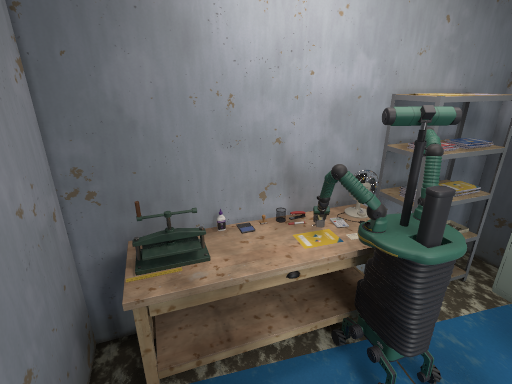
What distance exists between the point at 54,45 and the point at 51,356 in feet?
5.248

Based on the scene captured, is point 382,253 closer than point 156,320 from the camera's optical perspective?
Yes

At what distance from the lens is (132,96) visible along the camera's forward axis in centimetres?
174.6

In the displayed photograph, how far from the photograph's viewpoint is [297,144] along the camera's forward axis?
88.39 inches

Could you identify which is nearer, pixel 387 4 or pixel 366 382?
pixel 366 382

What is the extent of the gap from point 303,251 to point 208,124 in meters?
1.068

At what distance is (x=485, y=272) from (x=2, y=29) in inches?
170.17

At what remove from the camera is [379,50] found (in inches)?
87.28

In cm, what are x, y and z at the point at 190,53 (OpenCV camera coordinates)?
(-40.4, -85.5, 177.6)

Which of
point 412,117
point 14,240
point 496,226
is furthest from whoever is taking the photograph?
point 496,226

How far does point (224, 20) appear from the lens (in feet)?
5.839

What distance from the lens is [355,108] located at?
7.602 ft

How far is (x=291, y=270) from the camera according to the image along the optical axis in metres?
1.775

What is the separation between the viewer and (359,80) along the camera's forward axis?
2.244 meters

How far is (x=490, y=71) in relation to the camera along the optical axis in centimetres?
268.8

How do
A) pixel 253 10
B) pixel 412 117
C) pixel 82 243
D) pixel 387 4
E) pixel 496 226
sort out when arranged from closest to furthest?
1. pixel 412 117
2. pixel 253 10
3. pixel 82 243
4. pixel 387 4
5. pixel 496 226

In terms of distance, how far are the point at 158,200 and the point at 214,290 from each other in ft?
2.469

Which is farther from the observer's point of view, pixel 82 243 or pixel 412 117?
pixel 82 243

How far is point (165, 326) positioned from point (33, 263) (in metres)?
1.035

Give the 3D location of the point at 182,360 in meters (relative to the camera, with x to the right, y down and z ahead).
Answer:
(-0.464, 1.065, 1.818)

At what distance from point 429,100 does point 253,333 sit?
6.857 ft

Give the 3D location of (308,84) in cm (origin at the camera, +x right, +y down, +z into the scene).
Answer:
(38.5, -78.9, 211.0)

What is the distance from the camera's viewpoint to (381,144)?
8.309ft
